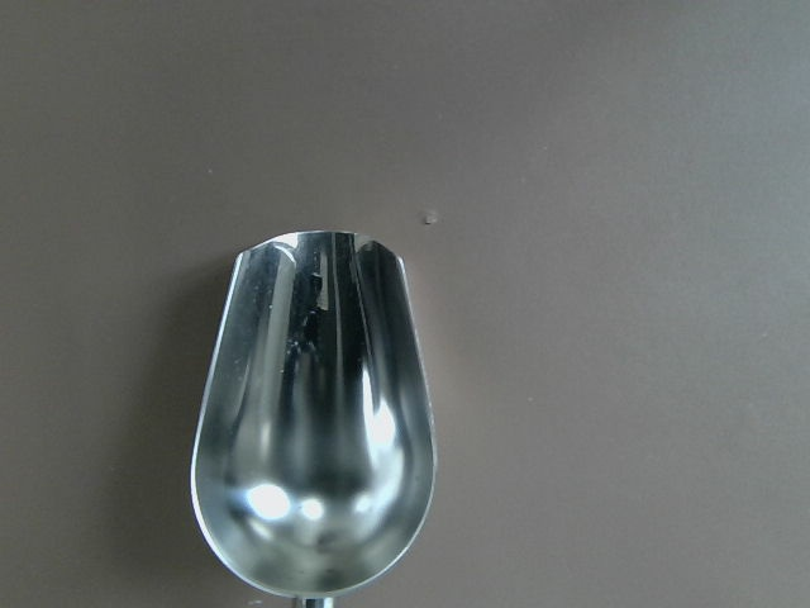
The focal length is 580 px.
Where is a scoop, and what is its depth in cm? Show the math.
Pixel: (313, 462)
Endpoints: (199, 419), (432, 419)
Span in pixels = 432 - 199 = 233 px
True span: about 9.2 cm
Depth = focal length * true span / span in pixels = 580 * 9.2 / 233 = 22.9 cm
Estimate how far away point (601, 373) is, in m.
0.269
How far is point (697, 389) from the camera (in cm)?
27.1
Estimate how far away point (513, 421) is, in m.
0.270
